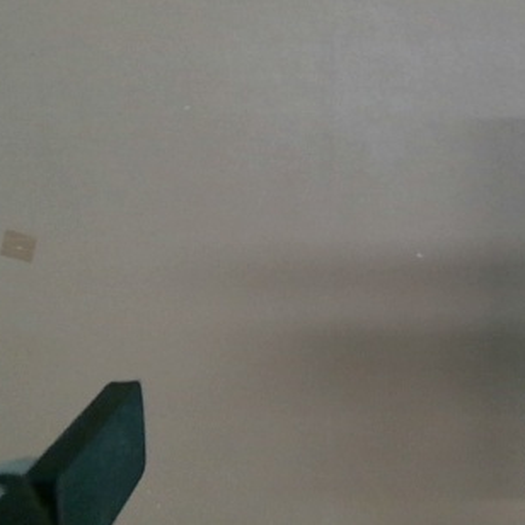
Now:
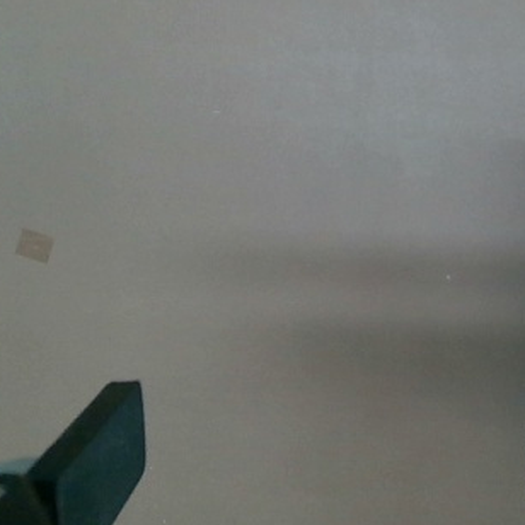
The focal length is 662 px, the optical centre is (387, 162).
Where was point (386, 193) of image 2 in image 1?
[354, 177]
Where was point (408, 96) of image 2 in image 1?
[370, 82]
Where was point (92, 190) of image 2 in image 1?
[71, 189]
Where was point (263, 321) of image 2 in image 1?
[242, 308]
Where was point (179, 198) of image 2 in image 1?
[155, 193]
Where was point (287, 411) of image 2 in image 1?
[270, 394]
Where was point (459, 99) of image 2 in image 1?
[420, 83]
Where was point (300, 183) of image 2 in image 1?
[271, 172]
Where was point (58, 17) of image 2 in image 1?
[29, 24]
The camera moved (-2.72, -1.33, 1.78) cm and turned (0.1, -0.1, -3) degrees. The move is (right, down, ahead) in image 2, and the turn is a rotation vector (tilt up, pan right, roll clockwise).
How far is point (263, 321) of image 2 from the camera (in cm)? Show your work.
Match in image 1: (242, 308)
Lens distortion: small
Without the rotation = (242, 308) rotated by (-0.1, 0.1, 3) degrees = (236, 301)
Disparity in x = 236 - 263 = -27 px
Pixels from centre = 236 - 387 = -151 px
Depth = (focal length * move right - pixels from centre * move ahead) / disparity = (662 * (-2.72) - (-151) * 1.78) / (-27) = (-1800.64 - (-268.78)) / (-27) = -1531.86 / (-27) = 56.7 cm
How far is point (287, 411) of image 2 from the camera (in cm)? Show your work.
Match in image 1: (270, 394)
Lens distortion: small
Without the rotation = (270, 394) rotated by (-0.1, 0.1, 3) degrees = (259, 389)
Disparity in x = 259 - 287 = -28 px
Pixels from centre = 259 - 387 = -128 px
Depth = (focal length * move right - pixels from centre * move ahead) / disparity = (662 * (-2.72) - (-128) * 1.78) / (-28) = (-1800.64 - (-227.84)) / (-28) = -1572.8 / (-28) = 56.2 cm
